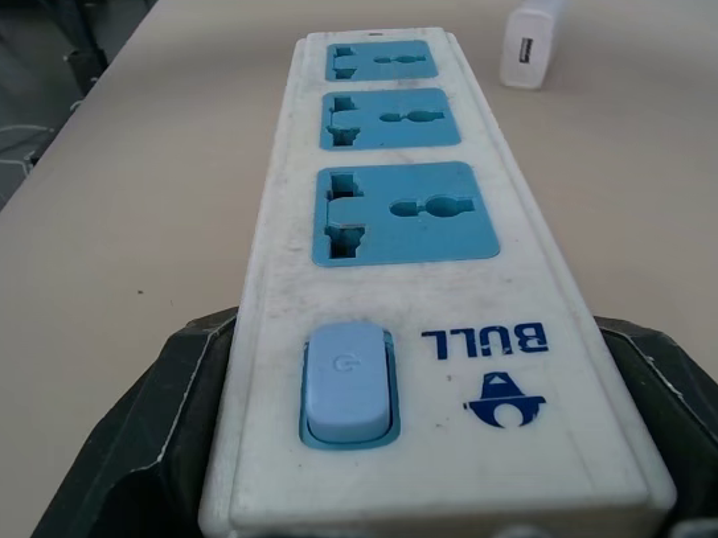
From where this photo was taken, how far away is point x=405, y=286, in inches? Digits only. 3.2
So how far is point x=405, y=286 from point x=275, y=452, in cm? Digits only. 3.2
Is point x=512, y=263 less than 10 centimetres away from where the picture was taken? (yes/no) Yes.
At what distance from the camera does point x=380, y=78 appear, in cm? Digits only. 14.4
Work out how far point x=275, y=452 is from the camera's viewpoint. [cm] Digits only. 6.3
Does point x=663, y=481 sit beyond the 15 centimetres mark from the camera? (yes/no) No.
